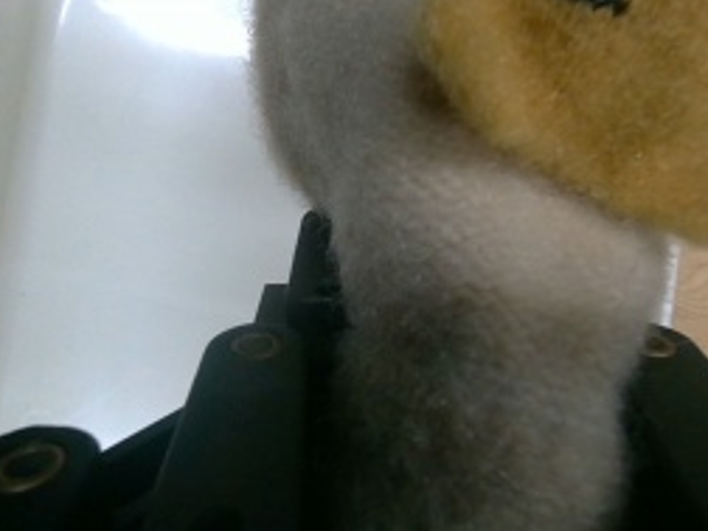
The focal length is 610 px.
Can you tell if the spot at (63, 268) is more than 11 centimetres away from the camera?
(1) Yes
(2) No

1

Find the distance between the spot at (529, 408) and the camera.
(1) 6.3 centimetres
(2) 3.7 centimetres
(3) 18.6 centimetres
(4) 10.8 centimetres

1

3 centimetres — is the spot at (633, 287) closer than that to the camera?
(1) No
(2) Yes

1

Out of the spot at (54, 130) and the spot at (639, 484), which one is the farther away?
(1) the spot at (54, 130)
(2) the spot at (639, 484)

1

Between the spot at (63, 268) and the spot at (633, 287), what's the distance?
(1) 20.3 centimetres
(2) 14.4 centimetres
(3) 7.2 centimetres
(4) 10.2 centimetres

1

